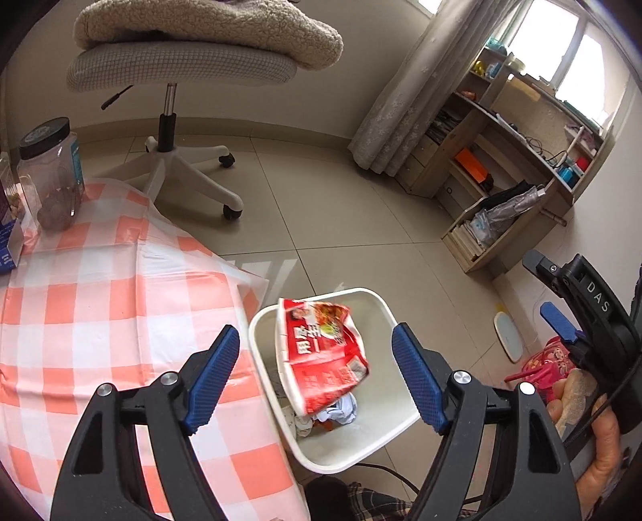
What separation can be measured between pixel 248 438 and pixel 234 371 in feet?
0.25

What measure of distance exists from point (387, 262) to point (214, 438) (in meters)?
0.83

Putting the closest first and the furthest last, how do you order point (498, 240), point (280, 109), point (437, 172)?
point (498, 240), point (280, 109), point (437, 172)

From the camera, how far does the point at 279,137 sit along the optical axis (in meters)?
1.19

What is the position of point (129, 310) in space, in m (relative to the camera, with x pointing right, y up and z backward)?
(-0.219, -0.053, -0.226)

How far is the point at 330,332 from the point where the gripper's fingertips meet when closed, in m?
0.14

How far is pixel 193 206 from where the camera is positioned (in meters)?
0.70

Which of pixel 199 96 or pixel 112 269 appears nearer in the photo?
pixel 112 269

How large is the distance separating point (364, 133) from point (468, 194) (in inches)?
32.31

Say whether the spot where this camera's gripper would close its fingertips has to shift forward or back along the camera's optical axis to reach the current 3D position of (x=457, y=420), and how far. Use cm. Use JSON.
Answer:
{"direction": "back", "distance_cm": 7.9}

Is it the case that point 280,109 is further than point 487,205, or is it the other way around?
point 280,109

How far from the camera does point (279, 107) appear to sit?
3.463 ft

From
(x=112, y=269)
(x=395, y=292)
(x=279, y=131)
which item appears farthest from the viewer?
(x=279, y=131)

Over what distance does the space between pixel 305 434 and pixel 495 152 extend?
160.9cm

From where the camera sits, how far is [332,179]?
1120 millimetres

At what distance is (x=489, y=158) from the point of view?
1.13 metres

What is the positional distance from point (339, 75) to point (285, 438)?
1.40 meters

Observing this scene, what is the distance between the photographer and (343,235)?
35.26 inches

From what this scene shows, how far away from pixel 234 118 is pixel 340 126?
23.86 inches

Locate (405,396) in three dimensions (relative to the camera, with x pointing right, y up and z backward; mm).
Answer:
(143, -209, -338)

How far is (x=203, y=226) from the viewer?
67.1 cm

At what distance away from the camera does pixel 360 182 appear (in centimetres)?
122.8

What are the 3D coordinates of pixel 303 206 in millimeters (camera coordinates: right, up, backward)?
(-48, 218, -907)

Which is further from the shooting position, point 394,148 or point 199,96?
point 394,148

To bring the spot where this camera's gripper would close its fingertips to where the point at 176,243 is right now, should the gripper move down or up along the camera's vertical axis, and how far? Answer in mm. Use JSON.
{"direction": "up", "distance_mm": 67}

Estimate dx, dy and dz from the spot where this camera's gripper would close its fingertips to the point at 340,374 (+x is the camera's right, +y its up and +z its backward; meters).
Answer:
(0.025, -0.076, -0.102)

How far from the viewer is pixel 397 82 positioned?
91.7 cm
